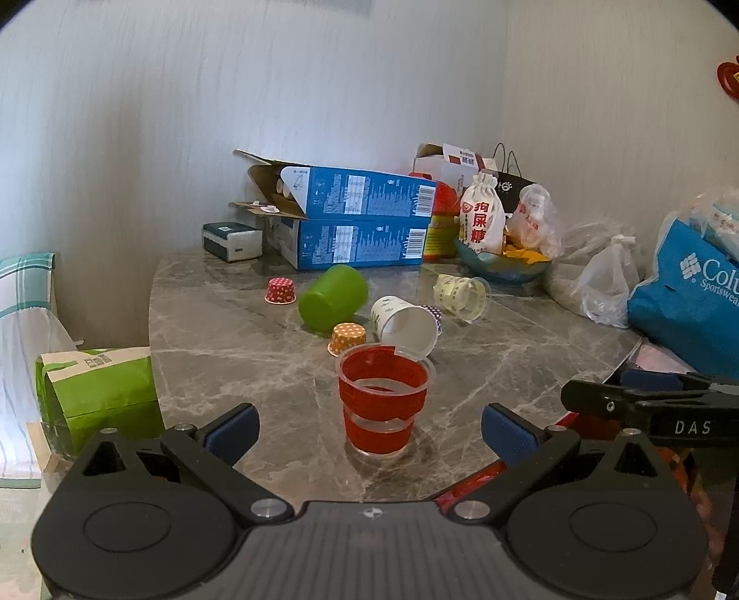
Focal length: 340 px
**the depth at the point at (435, 246)? In m, please. Format: JSON**
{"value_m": 0.858}

**the depth at the point at (417, 93)? In m, please. Format: JSON**
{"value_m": 0.884}

**the depth at the point at (299, 392)? In m, please. Format: JSON**
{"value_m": 0.338}

**the depth at the point at (406, 215)? In m, please. Format: JSON**
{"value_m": 0.734}

**the depth at the point at (556, 99)? In m, please. Format: JSON**
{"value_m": 0.881}

